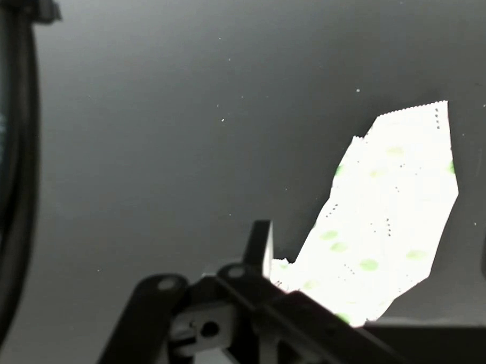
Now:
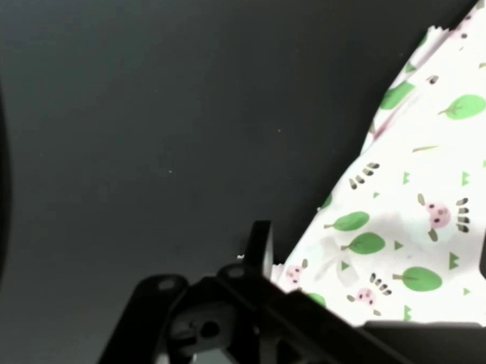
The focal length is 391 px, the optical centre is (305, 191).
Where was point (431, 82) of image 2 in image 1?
[358, 162]
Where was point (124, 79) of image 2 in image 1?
[204, 170]
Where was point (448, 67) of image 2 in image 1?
[364, 155]
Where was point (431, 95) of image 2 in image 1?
[359, 167]
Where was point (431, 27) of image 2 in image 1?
[354, 136]
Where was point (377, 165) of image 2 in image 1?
[336, 204]
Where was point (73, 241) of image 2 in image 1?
[175, 259]
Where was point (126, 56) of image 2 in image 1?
[205, 159]
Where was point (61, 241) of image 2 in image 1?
[168, 260]
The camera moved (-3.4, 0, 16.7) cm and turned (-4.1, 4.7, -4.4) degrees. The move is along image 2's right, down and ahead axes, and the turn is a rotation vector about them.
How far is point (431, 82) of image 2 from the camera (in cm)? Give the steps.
Match in image 1: (358, 162)
Lens distortion: small
With the camera's turn undone = (358, 162) rotated by (4.1, -4.7, 4.4) degrees = (329, 137)
Disparity in x = 329 − 431 = -102 px
Pixels from centre = 329 − 305 = 24 px
Depth = (focal length × move right − pixels from centre × move ahead) / disparity = (391 × (-3.4) − 24 × 16.7) / (-102) = (-1329.4 − 400.8) / (-102) = -1730.2 / (-102) = 17.0 cm
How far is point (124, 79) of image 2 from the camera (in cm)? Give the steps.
Match in image 1: (204, 170)
Lens distortion: small
With the camera's turn undone = (204, 170) rotated by (4.1, -4.7, 4.4) degrees = (171, 132)
Disparity in y = 132 − 79 = 53 px
Pixels from centre = 132 − 191 = -59 px
Depth = (focal length × move down − pixels from centre × move ahead) / disparity = (391 × 0 − (-59) × 16.7) / 53 = (0 − (-985.3)) / 53 = 985.3 / 53 = 18.6 cm
